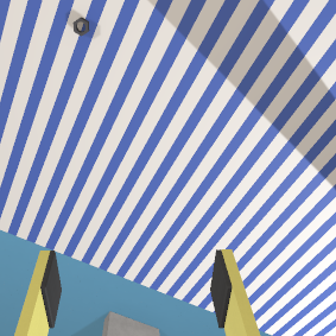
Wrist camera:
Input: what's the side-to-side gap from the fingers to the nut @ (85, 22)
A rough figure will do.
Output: Probably 4 centimeters to the left.
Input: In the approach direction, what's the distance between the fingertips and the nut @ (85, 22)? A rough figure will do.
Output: 24 centimeters.
